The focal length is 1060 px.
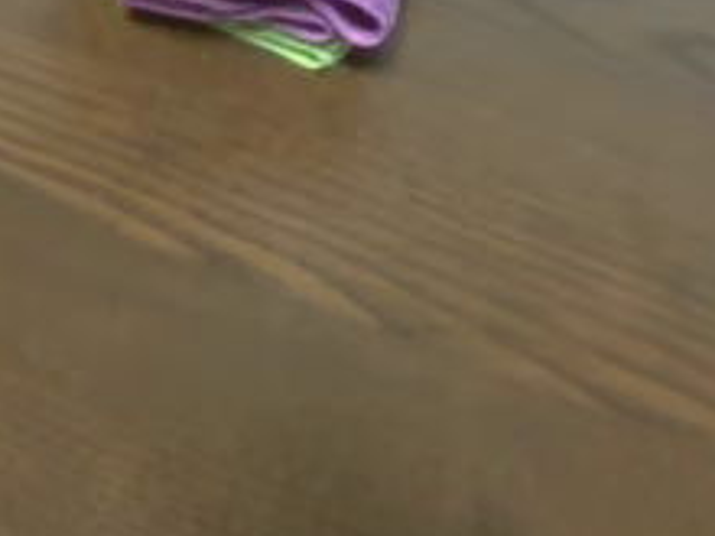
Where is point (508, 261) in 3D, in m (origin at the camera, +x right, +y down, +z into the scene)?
(0.051, -0.003, 0.367)

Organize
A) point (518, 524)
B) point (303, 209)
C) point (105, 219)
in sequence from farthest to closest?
point (303, 209) > point (105, 219) > point (518, 524)

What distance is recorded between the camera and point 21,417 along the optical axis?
0.902 ft

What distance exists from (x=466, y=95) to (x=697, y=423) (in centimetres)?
16.8

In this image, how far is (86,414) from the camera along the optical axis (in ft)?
0.921

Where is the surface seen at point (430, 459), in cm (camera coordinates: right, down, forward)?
(2.0, 5.3, 29.9)

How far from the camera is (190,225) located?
0.342m

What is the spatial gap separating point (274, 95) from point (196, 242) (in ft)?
0.294

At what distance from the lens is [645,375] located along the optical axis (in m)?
0.344

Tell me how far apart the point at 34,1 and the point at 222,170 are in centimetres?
11.8

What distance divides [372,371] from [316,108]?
5.08 inches

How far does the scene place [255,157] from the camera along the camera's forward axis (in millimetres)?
374

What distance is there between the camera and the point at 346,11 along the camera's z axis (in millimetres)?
399

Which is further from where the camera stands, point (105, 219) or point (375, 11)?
point (375, 11)

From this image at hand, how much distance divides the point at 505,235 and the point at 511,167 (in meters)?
0.041

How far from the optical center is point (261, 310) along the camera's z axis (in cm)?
32.2

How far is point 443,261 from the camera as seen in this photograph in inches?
14.12

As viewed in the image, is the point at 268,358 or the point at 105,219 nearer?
the point at 268,358

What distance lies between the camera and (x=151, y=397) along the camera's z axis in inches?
11.39

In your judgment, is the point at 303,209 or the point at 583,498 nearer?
the point at 583,498

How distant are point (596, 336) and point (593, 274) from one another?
0.031 m

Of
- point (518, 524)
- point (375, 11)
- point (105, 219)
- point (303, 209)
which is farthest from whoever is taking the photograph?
point (375, 11)

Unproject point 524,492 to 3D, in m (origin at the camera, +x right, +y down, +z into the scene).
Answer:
(0.046, 0.062, 0.299)
